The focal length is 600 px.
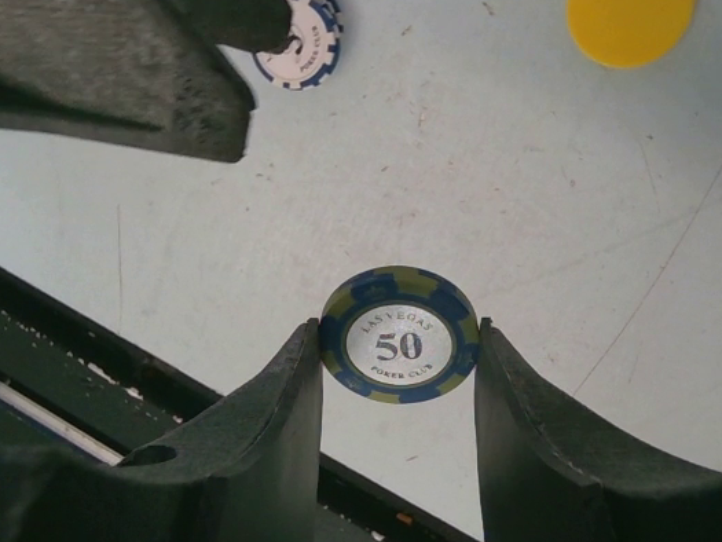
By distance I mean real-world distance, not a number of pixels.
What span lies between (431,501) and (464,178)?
0.178m

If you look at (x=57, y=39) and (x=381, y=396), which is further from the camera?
(x=381, y=396)

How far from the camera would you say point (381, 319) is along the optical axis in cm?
13.9

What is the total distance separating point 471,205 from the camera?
0.276 metres

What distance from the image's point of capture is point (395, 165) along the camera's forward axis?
0.925ft

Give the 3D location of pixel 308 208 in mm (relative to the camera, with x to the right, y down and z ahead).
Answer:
(-26, -31, 300)

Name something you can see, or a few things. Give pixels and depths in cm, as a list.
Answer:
- yellow disc (631,0): 23.2 cm
- blue-and-green poker chip (399,334): 14.1 cm

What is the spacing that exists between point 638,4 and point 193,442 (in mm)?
242

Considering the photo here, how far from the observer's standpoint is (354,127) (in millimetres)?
283

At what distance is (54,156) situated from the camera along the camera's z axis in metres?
0.336

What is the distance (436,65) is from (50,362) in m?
0.288

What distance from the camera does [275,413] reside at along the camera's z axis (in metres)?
0.090

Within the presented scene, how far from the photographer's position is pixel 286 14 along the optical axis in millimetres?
149

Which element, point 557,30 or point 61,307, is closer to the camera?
point 557,30

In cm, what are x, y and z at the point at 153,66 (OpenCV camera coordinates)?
(-3.1, -3.0, 9.0)

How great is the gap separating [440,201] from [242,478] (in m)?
0.230

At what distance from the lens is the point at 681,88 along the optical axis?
237 millimetres

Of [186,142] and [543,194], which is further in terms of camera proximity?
[543,194]
